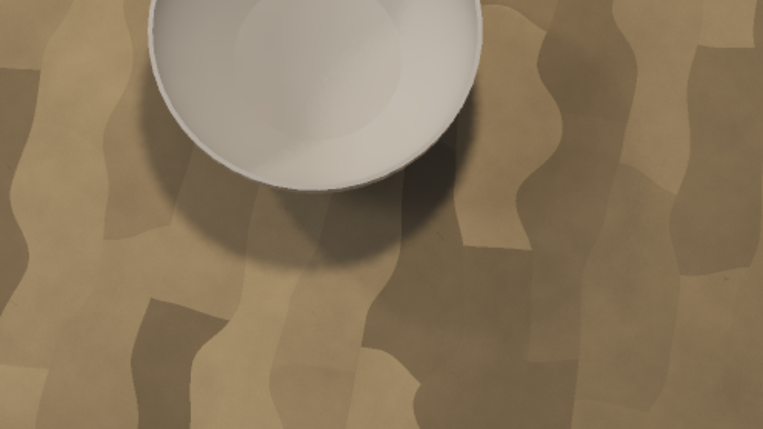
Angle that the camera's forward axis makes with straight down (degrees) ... 10
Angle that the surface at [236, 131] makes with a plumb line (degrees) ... 51
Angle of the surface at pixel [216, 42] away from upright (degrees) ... 56
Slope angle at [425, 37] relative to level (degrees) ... 37
